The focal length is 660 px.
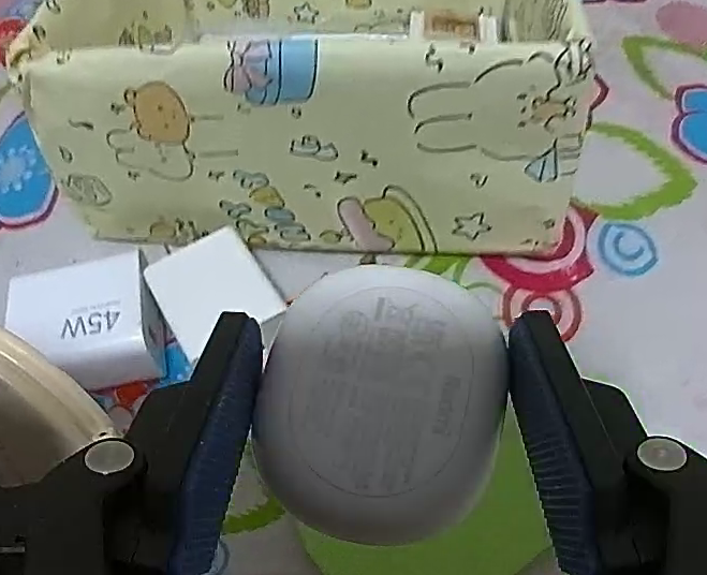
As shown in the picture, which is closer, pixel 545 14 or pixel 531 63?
pixel 531 63

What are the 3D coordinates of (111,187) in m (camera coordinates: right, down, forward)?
(-0.091, -0.035, 0.234)

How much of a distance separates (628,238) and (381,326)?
0.573 ft

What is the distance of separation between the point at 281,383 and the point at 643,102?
0.267 metres

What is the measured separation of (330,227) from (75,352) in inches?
4.06

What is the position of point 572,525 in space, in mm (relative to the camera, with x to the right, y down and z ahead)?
(28, 32, 80)

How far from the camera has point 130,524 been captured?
7.6 centimetres

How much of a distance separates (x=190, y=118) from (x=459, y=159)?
8.7 centimetres

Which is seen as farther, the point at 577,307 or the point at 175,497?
the point at 577,307

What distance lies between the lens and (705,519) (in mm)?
66

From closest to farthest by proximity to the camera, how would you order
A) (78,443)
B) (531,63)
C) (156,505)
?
(156,505) < (78,443) < (531,63)

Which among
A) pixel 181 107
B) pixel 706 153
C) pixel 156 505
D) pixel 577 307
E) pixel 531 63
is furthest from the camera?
pixel 706 153

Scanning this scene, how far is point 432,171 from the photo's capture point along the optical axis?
8.35 inches

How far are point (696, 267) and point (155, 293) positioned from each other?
0.683 feet

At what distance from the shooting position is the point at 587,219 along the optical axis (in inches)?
10.27

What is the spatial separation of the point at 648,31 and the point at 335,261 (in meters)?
0.236

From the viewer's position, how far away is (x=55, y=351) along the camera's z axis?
8.42 inches

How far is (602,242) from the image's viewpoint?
25.4 centimetres

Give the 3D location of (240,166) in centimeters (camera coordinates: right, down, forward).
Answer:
(-3.8, -4.0, 21.9)

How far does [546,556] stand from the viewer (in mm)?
187

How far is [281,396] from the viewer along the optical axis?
0.372 ft

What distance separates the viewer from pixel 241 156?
0.703 feet
